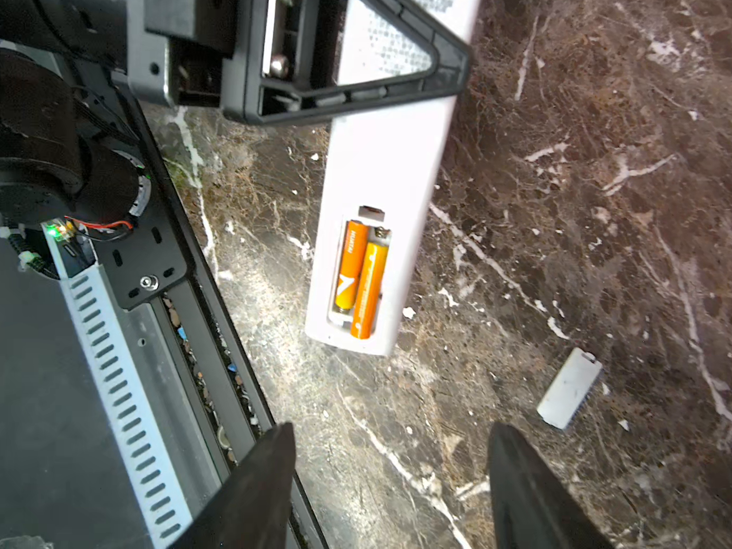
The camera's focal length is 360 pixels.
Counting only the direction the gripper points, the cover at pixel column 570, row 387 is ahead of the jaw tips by 14.5cm.
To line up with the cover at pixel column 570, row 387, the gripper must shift right.
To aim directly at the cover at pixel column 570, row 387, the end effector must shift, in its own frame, down.
